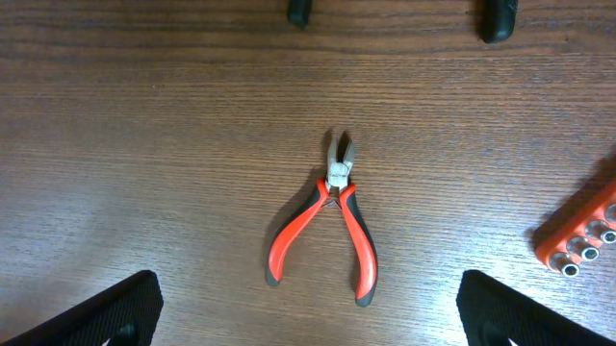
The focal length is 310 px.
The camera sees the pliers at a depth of 18.9 centimetres.
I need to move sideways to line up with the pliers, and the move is 2.0 centimetres to the right.
